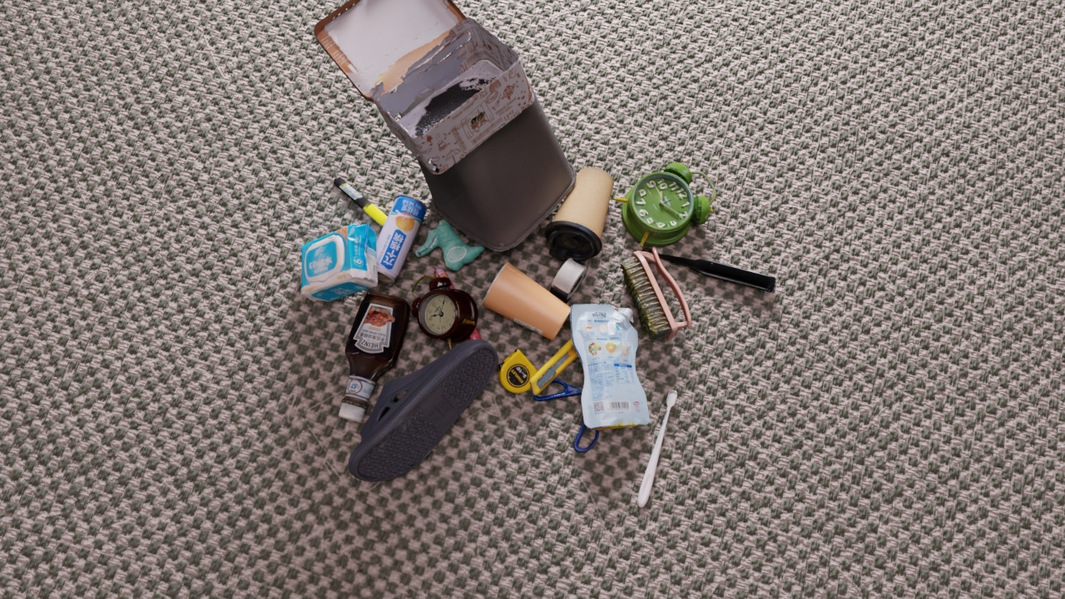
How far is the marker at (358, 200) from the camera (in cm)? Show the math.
Edges: (335, 178), (385, 222)
True size across the view ≈ 10.8 cm
Size in the image = √((385 − 335)² + (222 − 178)²) = 67 px
Focal length ≈ 760 px
Depth = focal length × true size / size in the image = 760 × 10.8 / 67 = 122.5 cm
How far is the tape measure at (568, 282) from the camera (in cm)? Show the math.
Edges: (578, 262), (556, 296)
True size across the view ≈ 6.3 cm
Size in the image = √((578 − 556)² + (296 − 262)²) = 40 px
Depth = focal length × true size / size in the image = 760 × 6.3 / 40 = 119.7 cm
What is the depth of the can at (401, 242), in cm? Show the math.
Edges: (414, 198), (379, 275)
True size across the view ≈ 13.3 cm
Size in the image = √((414 − 379)² + (275 − 198)²) = 85 px
Depth = focal length × true size / size in the image = 760 × 13.3 / 85 = 118.9 cm
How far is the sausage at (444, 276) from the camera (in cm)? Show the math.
Edges: (438, 266), (478, 339)
True size across the view ≈ 13.0 cm
Size in the image = √((478 − 438)² + (339 − 266)²) = 83 px
Depth = focal length × true size / size in the image = 760 × 13.0 / 83 = 119.0 cm
